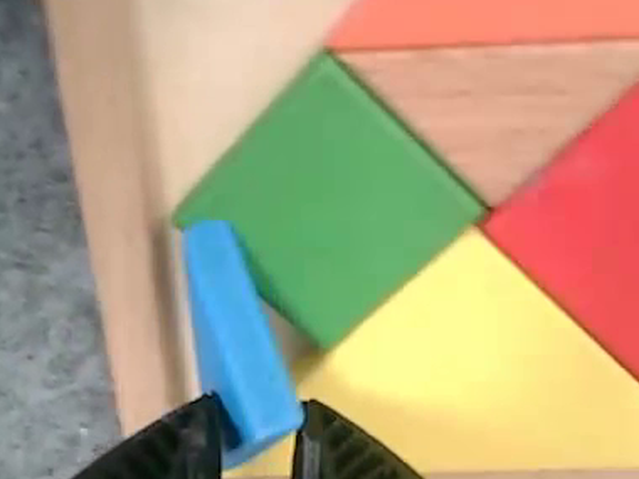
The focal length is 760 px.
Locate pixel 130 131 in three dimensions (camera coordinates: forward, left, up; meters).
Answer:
(0.119, 0.030, 0.017)

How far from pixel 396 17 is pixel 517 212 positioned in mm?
36

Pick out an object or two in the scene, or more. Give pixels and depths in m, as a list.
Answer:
- square wooden tray (93, 150): 0.120 m

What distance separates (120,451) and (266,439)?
21mm

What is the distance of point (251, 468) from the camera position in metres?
0.141

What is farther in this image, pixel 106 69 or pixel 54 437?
pixel 54 437

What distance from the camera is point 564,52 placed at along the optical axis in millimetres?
113

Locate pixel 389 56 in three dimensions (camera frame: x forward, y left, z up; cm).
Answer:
(11.2, -1.0, 2.6)

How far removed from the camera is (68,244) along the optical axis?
0.131 meters

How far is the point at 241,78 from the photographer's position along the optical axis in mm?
120

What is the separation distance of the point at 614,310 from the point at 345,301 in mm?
45

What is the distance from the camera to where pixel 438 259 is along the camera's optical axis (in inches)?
4.94

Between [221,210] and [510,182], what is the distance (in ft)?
0.149

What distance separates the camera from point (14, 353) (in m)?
0.139

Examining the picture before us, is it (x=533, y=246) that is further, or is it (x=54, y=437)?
(x=54, y=437)

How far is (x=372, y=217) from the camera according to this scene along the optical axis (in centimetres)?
12.1

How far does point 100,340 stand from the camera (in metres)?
0.138
